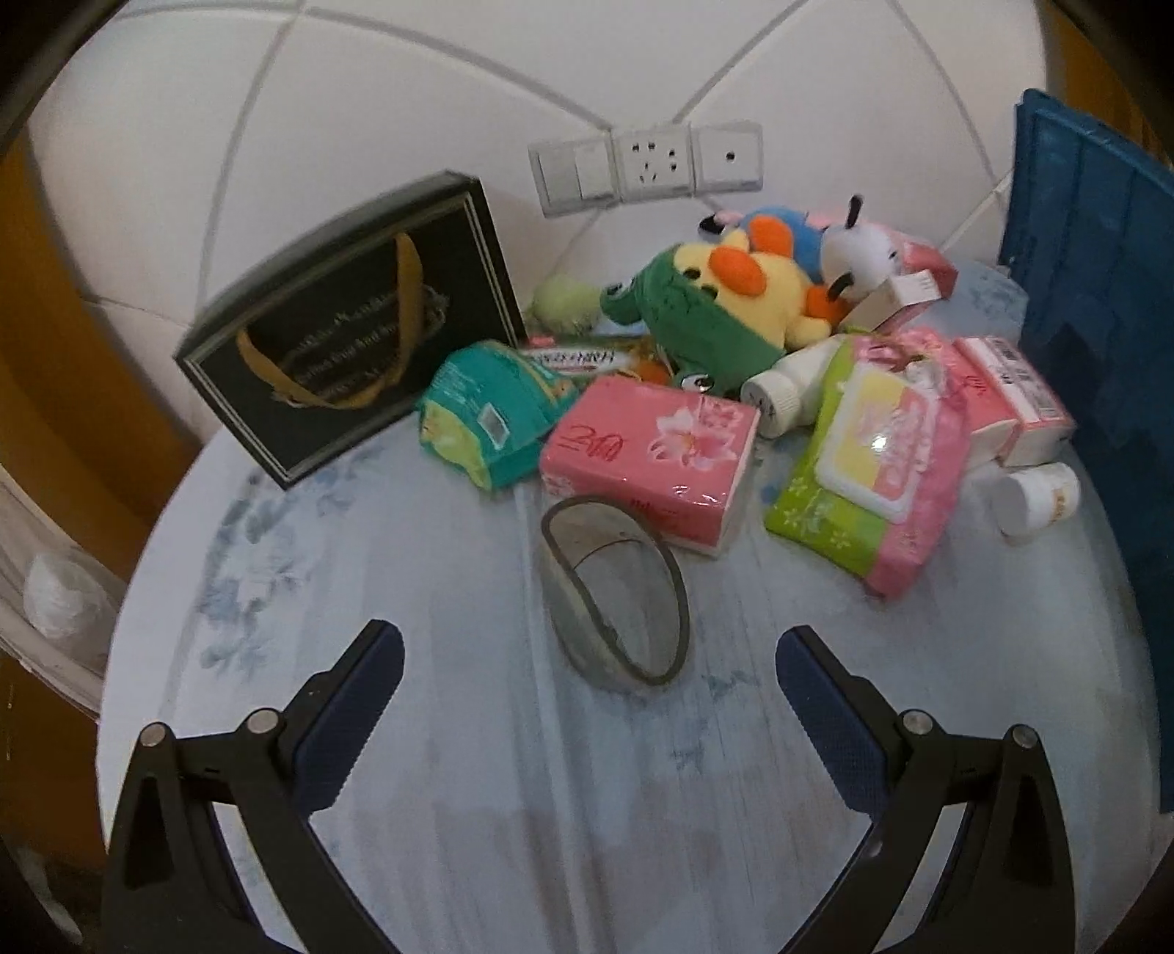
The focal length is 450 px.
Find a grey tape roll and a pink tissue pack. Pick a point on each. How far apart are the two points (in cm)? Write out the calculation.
Grey tape roll: at (613, 591), depth ≈ 25.8 cm
Pink tissue pack: at (650, 459), depth ≈ 24.8 cm
Offset in the image plane ≈ 7.8 cm
Depth offset = 25.8 - 24.8 = 1.0 cm
Straight-line distance = sqrt(offset in the image plane^2 + depth offset^2) = sqrt(7.8^2 + 1.0^2) = 7.9 cm
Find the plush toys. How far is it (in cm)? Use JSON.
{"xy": [742, 294], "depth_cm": 27.7}
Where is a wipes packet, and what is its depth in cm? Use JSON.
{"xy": [874, 456], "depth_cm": 21.7}
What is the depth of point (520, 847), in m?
0.177
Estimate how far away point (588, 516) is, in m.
0.252
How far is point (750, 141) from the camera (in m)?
0.354
